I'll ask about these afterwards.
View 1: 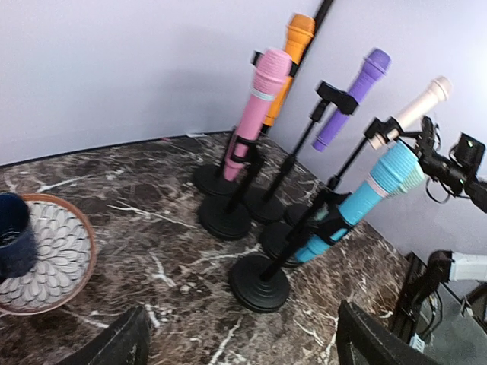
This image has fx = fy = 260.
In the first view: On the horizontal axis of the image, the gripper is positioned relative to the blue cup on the right.
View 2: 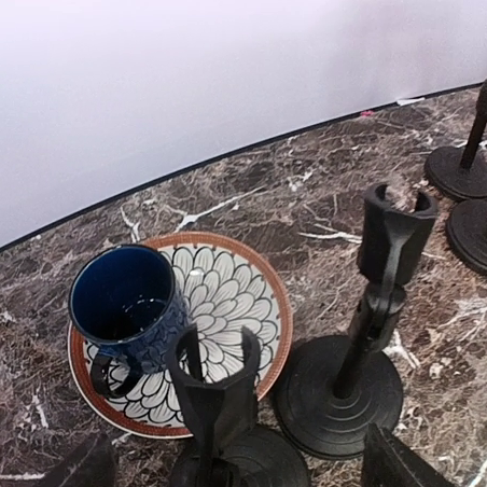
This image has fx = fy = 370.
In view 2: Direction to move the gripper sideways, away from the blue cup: right.
